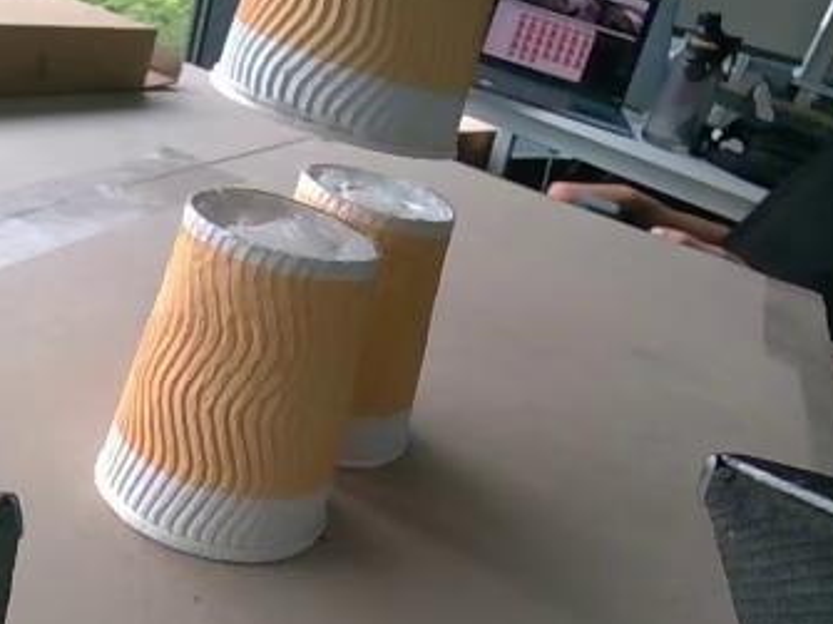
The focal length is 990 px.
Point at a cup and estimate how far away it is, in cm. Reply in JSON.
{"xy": [220, 448], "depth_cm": 25.8}
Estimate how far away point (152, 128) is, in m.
0.659
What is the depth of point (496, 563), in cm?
31.0
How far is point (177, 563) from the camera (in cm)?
27.0
